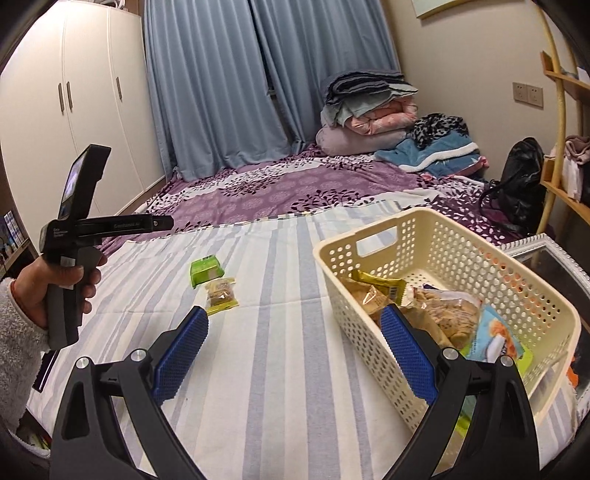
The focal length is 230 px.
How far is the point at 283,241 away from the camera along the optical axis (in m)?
0.518

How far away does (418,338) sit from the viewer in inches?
3.09

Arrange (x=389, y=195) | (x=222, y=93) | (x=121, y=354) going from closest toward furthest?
(x=121, y=354)
(x=389, y=195)
(x=222, y=93)

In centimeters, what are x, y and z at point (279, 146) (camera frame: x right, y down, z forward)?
(-10.0, -66.5, 145.4)

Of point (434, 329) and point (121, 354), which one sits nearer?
point (434, 329)

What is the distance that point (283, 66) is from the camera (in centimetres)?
114.6

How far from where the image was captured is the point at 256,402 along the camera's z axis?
8.02 inches

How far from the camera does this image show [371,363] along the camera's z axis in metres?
0.203

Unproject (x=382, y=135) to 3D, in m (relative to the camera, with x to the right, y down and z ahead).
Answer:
(0.520, -0.633, 1.153)

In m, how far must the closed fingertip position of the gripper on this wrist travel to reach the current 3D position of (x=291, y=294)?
0.222

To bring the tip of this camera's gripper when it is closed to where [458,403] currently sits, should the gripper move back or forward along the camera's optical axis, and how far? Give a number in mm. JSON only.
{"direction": "back", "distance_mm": 88}

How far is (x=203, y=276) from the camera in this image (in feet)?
1.355

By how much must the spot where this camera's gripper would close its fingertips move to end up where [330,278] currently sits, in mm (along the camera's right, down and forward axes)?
(34, -3, 82)

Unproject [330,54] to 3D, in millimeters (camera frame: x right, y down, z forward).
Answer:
(264, -1386, 1223)

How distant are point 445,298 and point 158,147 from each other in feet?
5.970

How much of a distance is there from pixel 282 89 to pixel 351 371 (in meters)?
1.547

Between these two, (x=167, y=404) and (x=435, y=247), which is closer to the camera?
(x=167, y=404)

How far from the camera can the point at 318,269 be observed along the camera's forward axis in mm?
389

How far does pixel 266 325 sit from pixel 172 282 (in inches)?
10.64

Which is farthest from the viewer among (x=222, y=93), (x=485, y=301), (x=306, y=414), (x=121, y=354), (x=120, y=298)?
(x=222, y=93)

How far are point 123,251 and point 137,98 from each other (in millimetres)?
1119

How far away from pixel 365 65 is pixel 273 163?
1064 mm

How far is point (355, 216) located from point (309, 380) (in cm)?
54.3

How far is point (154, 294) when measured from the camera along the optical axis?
410 millimetres

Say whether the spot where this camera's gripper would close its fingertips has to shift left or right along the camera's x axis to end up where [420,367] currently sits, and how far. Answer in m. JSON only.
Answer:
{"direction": "right", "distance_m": 0.047}

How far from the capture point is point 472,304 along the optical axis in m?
0.175

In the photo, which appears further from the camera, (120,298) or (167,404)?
(120,298)
